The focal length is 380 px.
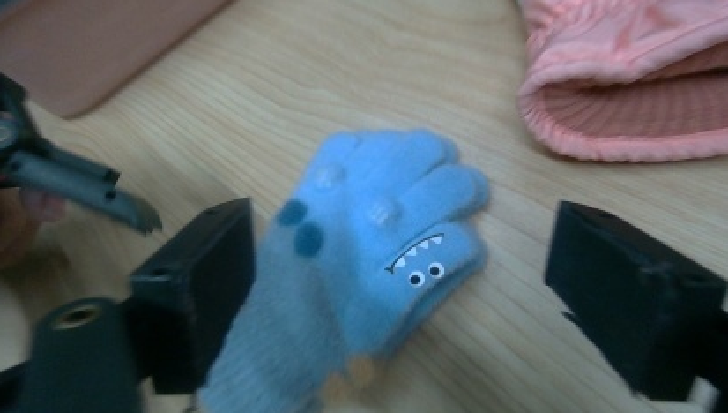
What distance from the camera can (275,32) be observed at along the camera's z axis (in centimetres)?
26.9

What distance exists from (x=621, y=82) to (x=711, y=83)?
33 millimetres

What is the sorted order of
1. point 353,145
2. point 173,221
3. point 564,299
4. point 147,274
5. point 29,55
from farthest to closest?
point 29,55, point 173,221, point 353,145, point 564,299, point 147,274

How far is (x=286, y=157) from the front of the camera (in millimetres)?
205

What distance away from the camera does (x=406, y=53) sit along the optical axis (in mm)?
223

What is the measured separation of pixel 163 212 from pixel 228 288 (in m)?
0.150

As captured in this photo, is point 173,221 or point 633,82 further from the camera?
point 173,221

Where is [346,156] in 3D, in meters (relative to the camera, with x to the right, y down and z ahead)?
(-0.008, -0.023, 0.175)

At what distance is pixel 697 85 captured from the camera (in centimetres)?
13.3

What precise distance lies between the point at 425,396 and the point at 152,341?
3.81 inches

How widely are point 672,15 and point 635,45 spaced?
0.053 ft

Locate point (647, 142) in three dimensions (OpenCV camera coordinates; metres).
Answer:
(0.107, -0.024, 0.144)

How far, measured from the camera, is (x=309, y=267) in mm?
142

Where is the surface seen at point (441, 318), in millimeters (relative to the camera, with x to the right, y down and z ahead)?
(29, 42, 143)

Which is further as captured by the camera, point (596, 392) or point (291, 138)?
point (291, 138)

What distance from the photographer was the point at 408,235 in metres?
0.151

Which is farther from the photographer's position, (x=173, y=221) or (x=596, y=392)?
(x=173, y=221)

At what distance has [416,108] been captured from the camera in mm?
200

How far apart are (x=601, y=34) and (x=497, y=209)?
0.072 metres

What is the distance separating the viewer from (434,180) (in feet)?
0.536

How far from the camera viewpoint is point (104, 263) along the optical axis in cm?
19.9

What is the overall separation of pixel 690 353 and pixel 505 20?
0.665 ft

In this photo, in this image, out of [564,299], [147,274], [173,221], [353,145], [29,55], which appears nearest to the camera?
[147,274]
